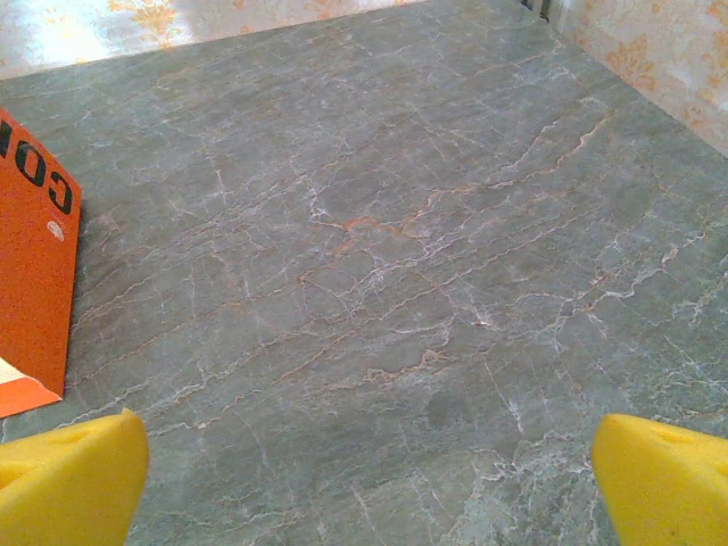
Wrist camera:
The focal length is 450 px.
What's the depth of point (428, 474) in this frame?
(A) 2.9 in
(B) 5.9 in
B

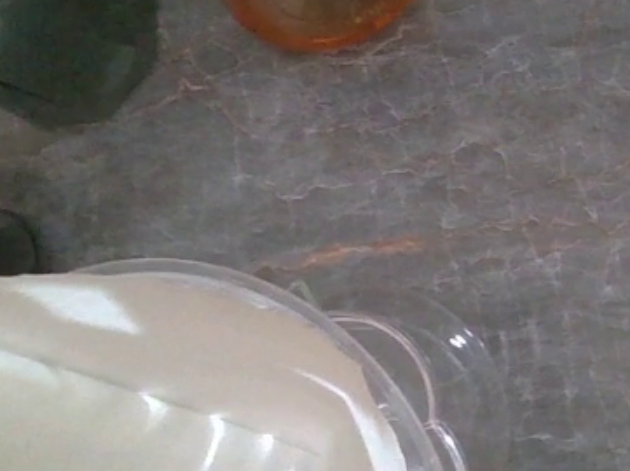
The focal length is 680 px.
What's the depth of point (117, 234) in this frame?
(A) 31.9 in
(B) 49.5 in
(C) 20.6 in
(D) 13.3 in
D

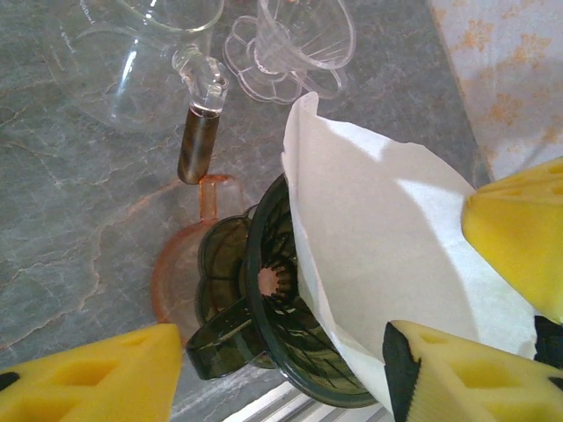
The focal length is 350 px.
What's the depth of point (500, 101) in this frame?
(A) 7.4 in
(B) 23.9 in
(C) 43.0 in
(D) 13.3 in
B

